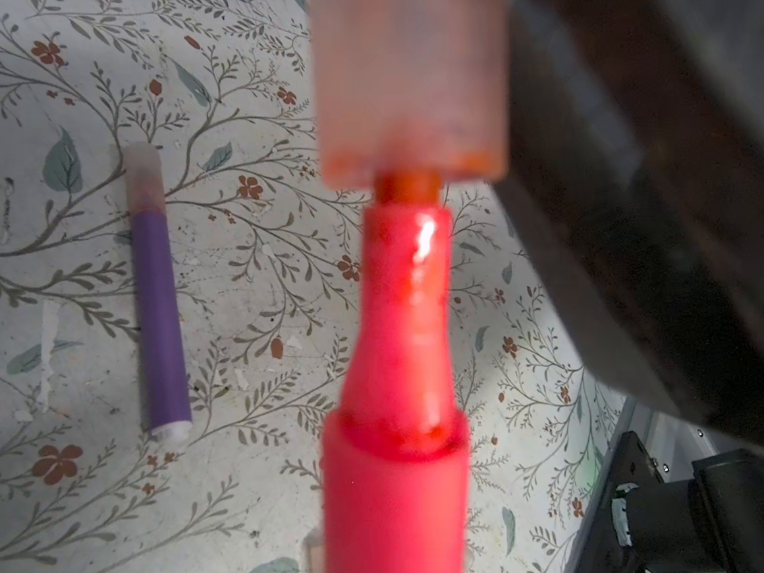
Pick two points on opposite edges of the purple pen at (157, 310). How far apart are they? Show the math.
Real size ≈ 13.7 cm
Endpoints: (138, 143), (172, 441)
Apparent size = sqrt((172 - 138)^2 + (441 - 143)^2) = 300 px
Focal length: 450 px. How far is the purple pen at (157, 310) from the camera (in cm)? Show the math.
Distance from the camera = focal length * real size / apparent size = 450 * 13.7 / 300 = 20.6 cm
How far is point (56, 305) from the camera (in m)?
0.18
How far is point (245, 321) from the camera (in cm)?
22.8
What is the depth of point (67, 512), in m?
0.16
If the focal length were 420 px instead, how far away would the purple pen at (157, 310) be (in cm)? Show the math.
Distance from the camera = focal length * real size / apparent size = 420 * 13.7 / 300 = 19.2 cm
